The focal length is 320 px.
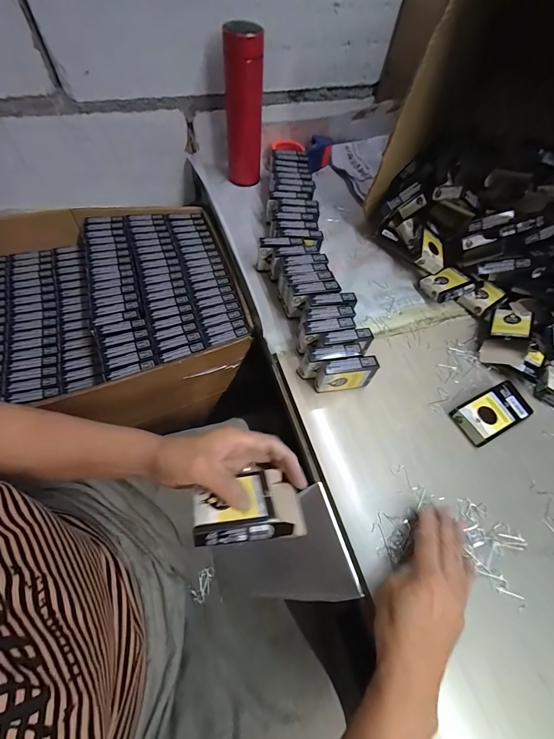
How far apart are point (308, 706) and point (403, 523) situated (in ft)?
0.756

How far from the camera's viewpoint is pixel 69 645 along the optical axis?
22.3 cm

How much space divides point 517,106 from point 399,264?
1.067 ft

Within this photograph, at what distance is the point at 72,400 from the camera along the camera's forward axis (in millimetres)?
426

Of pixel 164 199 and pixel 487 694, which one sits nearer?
pixel 487 694

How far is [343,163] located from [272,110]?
19.0cm

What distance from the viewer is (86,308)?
0.573 metres

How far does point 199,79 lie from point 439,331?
69.5 centimetres

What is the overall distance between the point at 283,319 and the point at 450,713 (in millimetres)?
469

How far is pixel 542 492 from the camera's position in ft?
1.318

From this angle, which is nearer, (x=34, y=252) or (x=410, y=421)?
(x=410, y=421)

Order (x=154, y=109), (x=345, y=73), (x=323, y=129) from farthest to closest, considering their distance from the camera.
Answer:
(x=323, y=129), (x=345, y=73), (x=154, y=109)

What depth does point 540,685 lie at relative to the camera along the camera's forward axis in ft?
1.026

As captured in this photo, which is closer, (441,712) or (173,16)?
(441,712)

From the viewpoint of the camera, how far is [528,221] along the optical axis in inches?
20.42

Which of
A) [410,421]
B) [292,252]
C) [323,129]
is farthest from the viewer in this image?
[323,129]

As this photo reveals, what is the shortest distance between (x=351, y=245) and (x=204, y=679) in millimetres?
681

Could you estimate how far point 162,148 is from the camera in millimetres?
647

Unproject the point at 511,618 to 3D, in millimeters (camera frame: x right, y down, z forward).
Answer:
(243, 258, 335)

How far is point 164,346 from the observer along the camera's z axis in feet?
1.575

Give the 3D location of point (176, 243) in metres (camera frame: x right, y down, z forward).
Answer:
(-0.184, -0.231, 0.592)

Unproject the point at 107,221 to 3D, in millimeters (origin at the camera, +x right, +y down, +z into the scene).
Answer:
(-315, -274, 602)

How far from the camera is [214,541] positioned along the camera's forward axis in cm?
26.9
